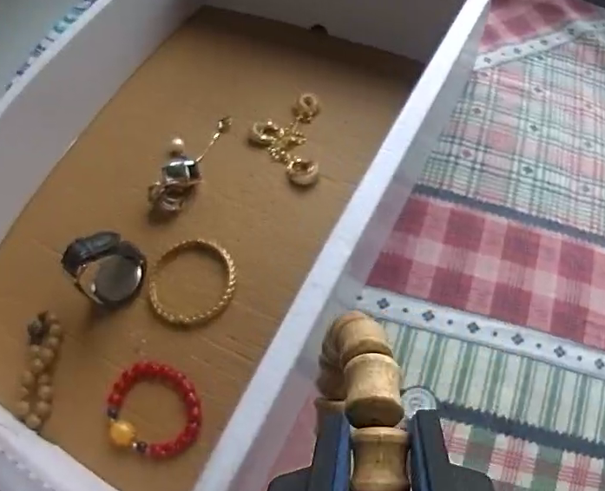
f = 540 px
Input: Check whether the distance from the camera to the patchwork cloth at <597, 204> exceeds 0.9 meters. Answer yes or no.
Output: no
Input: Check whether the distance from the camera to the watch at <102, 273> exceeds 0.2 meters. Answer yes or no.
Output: yes
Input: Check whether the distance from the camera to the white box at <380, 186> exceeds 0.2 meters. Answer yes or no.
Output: yes
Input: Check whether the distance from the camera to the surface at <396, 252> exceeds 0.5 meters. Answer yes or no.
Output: no
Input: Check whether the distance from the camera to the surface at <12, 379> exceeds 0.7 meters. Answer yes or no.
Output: no
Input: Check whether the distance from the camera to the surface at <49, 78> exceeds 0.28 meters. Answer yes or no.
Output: yes
